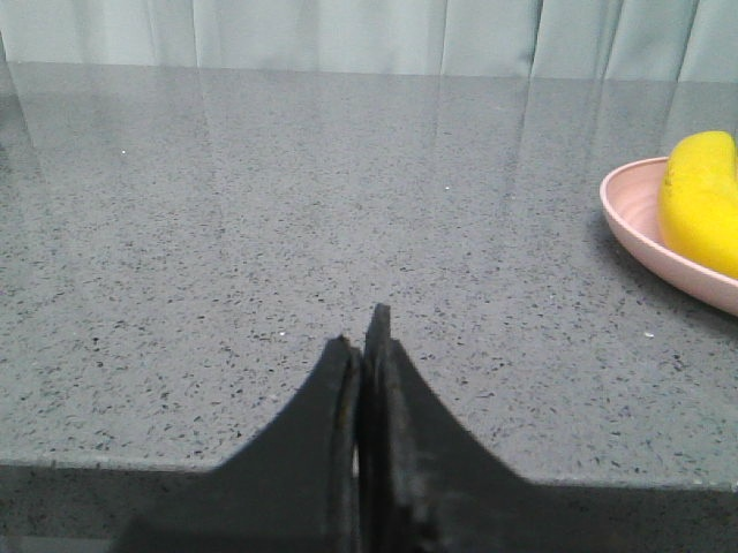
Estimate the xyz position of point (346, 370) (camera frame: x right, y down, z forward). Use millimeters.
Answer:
(-4, 22, 104)

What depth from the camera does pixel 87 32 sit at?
0.734 m

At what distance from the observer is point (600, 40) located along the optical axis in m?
0.716

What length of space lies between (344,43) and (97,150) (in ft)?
1.261

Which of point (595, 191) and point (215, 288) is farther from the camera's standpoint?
point (595, 191)

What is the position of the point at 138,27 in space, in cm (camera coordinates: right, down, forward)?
(-29.4, -28.6, 72.7)

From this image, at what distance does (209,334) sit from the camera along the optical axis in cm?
23.5

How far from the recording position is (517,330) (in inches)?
9.50

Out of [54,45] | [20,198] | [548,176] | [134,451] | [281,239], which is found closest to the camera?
[134,451]

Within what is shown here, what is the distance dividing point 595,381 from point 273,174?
26.5cm

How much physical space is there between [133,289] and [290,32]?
544mm

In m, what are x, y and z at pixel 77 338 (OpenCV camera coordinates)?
(-0.119, 0.035, 0.232)

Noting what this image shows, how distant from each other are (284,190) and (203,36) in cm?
44.8

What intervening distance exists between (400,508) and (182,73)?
73.5cm

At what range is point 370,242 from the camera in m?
0.311

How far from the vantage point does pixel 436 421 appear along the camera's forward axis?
8.4cm

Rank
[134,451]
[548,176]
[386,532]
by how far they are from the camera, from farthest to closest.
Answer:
[548,176], [134,451], [386,532]

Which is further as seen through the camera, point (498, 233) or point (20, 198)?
point (20, 198)

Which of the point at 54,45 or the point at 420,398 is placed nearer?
the point at 420,398

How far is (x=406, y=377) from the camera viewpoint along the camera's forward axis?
9.9cm

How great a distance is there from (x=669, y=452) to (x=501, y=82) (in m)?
0.585

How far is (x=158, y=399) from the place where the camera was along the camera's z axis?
0.201m

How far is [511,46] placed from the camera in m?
0.720
